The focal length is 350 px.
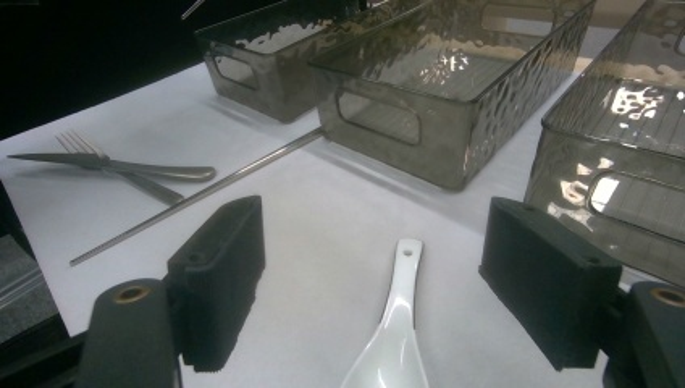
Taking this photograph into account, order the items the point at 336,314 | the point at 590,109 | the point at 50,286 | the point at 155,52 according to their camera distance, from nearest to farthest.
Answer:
the point at 336,314 → the point at 50,286 → the point at 590,109 → the point at 155,52

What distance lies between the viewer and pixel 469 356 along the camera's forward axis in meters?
0.18

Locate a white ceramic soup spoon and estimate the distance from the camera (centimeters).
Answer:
(391, 340), 18.6 centimeters

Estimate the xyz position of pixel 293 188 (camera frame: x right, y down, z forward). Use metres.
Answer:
(-0.041, -0.005, 0.298)

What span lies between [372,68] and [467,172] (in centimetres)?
16.1

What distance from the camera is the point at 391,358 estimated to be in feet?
0.60

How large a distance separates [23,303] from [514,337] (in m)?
1.47

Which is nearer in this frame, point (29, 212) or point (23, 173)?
point (29, 212)

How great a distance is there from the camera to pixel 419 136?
266 millimetres

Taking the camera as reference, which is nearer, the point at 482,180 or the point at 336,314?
the point at 336,314

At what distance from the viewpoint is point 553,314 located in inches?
2.82

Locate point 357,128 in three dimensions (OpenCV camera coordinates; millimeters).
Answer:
(14, -57, 304)

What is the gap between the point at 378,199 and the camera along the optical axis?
10.84 inches

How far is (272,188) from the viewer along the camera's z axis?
11.85 inches

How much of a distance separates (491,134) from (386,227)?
10.6 centimetres

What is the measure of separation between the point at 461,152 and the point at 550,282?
18.4 cm

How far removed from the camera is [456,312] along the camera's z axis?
7.81 inches

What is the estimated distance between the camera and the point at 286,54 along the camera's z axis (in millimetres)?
342
